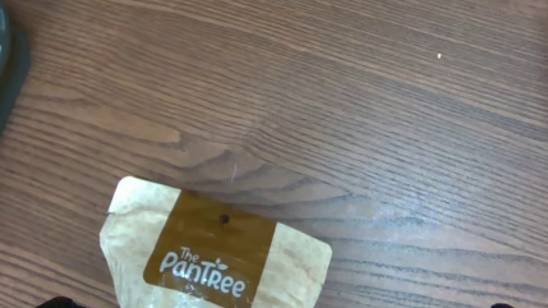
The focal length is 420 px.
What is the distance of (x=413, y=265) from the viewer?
0.934ft

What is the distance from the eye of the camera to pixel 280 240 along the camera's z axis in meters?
0.273

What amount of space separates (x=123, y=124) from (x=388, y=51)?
0.207 metres

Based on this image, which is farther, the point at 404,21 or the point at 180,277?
the point at 404,21

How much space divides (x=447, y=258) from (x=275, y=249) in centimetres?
12.2

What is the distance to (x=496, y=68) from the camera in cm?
30.6

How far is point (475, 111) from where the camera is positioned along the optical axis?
0.301 meters

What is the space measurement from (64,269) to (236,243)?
13.8 cm

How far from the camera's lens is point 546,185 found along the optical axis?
0.289m

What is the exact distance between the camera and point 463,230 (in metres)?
0.287

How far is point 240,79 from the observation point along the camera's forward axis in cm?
31.7

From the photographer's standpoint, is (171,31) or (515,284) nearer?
(515,284)

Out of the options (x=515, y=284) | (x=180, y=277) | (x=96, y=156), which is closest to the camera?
(x=180, y=277)

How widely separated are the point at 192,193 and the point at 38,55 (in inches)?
6.55

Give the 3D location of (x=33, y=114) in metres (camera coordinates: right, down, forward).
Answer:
(-0.185, -0.030, 0.324)

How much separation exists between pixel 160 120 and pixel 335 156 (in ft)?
0.438

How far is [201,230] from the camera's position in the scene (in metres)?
0.265

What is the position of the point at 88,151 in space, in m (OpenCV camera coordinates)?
(-0.140, -0.002, 0.315)

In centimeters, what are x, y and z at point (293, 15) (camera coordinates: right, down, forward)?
(1.5, -10.5, 32.3)

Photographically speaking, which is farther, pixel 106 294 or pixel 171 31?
pixel 171 31

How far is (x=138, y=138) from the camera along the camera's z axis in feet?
1.031

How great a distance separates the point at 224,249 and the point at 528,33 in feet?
0.891

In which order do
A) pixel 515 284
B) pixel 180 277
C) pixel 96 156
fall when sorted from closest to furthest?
pixel 180 277 → pixel 515 284 → pixel 96 156
